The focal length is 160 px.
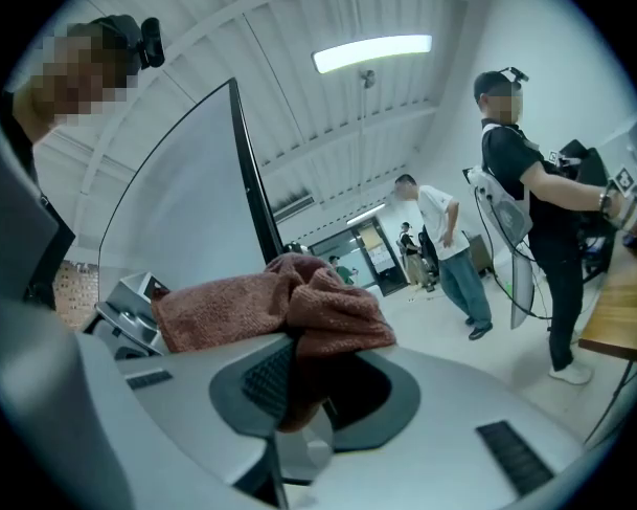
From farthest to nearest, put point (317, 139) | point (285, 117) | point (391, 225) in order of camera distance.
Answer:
1. point (391, 225)
2. point (317, 139)
3. point (285, 117)

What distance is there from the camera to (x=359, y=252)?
4.44 m

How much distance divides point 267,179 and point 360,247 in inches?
127.23

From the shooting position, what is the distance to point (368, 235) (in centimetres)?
452.1

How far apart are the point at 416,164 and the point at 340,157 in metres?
1.82

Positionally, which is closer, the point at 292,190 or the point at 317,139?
the point at 317,139

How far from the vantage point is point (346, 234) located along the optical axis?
177.09 inches

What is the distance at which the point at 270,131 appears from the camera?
1.46 m

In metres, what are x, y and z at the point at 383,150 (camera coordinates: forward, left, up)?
(2.425, -1.187, 1.889)

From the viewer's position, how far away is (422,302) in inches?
105.68

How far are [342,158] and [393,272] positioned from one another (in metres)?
3.45

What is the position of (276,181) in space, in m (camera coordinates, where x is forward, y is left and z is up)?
(2.303, 0.660, 1.156)

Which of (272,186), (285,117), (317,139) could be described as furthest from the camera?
(272,186)

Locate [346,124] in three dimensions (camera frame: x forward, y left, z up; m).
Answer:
(1.702, -0.382, 1.725)

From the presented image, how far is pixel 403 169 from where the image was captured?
315.9cm

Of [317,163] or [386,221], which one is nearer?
[317,163]

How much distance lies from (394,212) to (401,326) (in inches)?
129.09

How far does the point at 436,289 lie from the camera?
2849 millimetres

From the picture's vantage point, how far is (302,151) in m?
1.80

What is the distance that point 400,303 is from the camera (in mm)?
3279

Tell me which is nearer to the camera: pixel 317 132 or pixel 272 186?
pixel 317 132

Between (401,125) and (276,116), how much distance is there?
1.96m

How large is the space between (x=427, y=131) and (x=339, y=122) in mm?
1694
